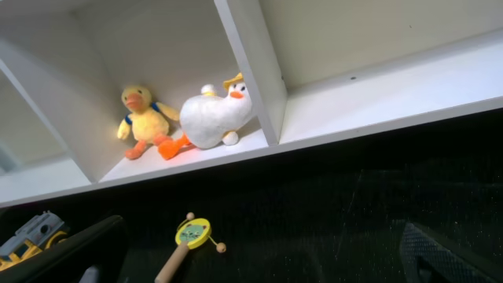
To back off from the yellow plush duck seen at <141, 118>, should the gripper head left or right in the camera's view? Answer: right
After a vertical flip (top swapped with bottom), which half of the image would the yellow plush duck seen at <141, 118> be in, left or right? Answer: left
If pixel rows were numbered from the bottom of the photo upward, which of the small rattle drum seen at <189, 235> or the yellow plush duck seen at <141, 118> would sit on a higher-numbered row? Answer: the yellow plush duck
